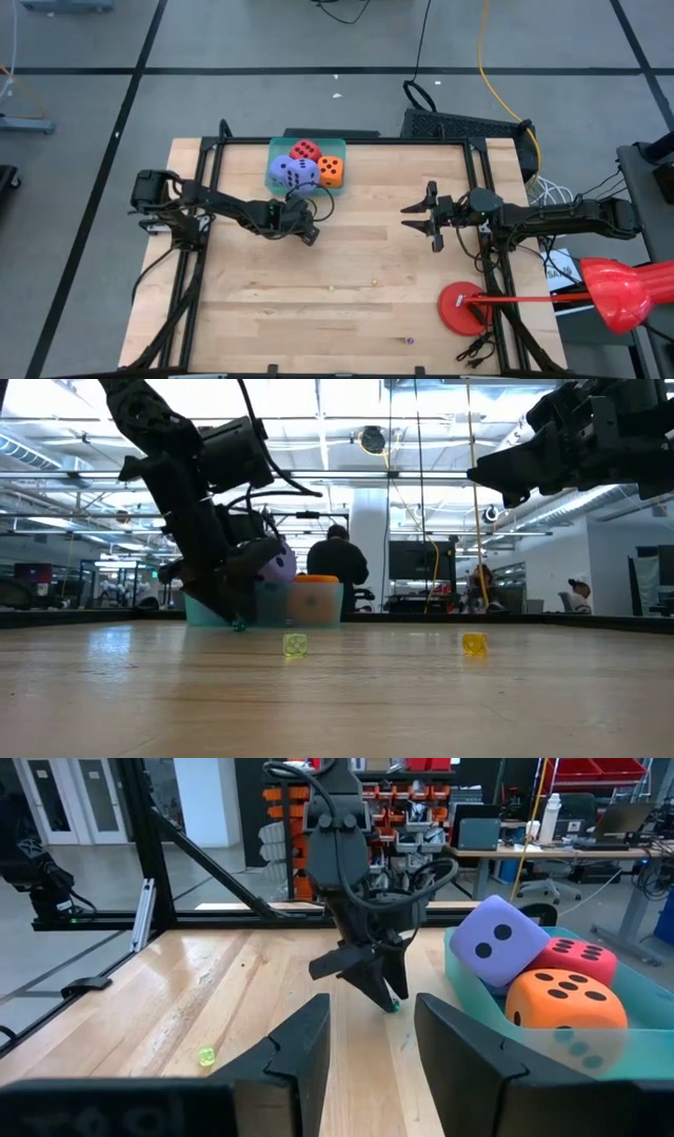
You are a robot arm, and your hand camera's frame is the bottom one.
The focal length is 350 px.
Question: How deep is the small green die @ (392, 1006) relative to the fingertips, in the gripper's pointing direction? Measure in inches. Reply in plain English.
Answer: In the gripper's forward direction, the gap from the tips to the small green die @ (392, 1006) measures 10.8 in.

